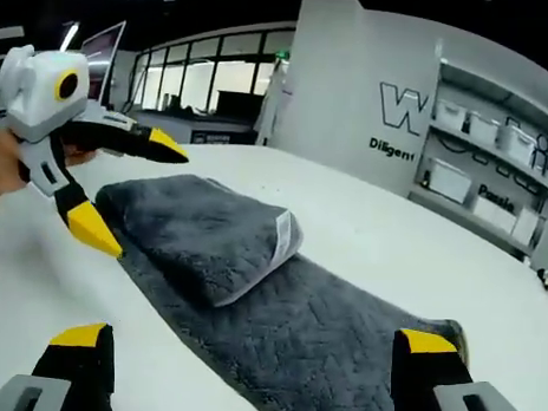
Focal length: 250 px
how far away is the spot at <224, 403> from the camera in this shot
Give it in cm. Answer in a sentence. The spot at <224, 403> appears at a camera distance of 12 centimetres.
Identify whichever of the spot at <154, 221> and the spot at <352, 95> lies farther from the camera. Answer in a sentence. Of the spot at <154, 221> and the spot at <352, 95>, the one farther from the camera is the spot at <352, 95>.
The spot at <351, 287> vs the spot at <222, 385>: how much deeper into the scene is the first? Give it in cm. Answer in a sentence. Compared with the spot at <222, 385>, the spot at <351, 287> is farther from the lens by 13 centimetres.
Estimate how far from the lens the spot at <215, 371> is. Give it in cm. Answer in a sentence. Judging by eye, the spot at <215, 371> is 14 centimetres from the camera.
